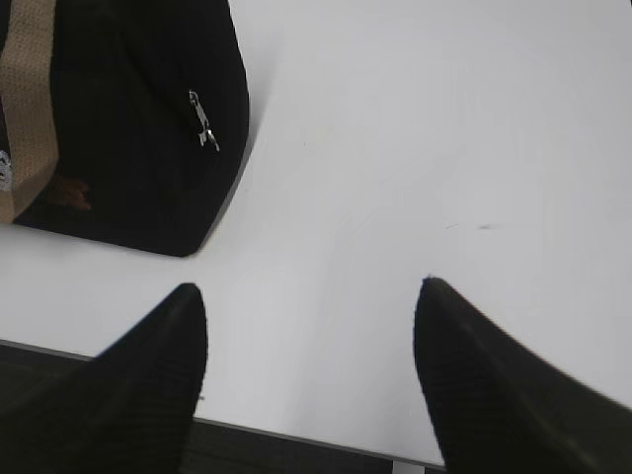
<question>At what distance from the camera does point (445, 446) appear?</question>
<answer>Its depth is about 10.3 cm.</answer>
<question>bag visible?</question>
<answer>Yes</answer>
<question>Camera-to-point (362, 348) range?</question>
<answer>Around 33.1 cm.</answer>
